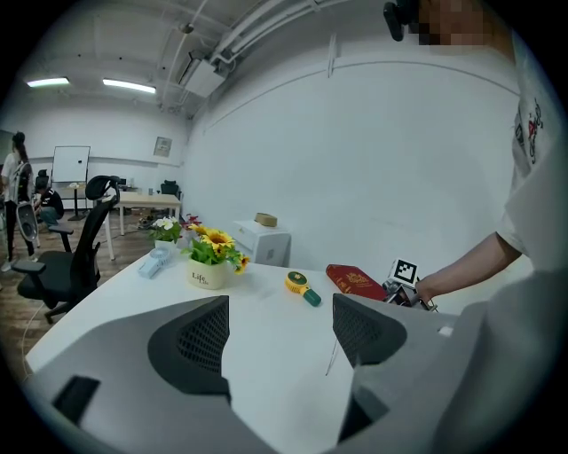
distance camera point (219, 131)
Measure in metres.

about 1.78 m

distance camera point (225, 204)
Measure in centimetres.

about 156 cm

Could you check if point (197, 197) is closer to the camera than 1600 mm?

no

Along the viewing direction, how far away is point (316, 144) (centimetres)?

about 79 cm

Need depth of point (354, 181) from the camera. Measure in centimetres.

about 66 cm

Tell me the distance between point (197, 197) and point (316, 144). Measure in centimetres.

about 248 cm

